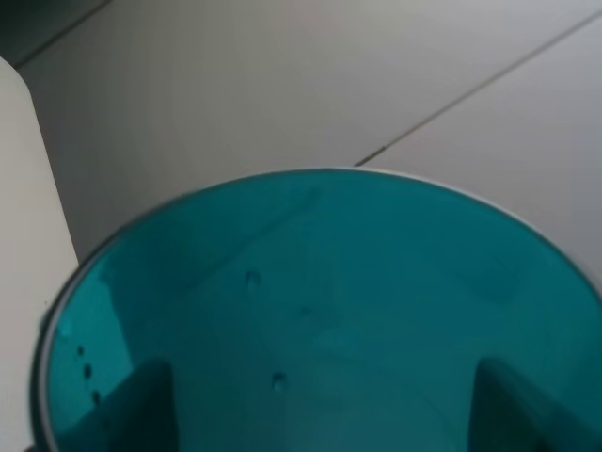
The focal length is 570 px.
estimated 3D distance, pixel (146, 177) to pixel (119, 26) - 0.18 m.
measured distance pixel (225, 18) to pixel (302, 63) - 0.10 m.
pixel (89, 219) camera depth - 0.58 m.
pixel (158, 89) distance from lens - 0.60 m.
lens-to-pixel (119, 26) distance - 0.63 m.
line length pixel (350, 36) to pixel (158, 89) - 0.20 m.
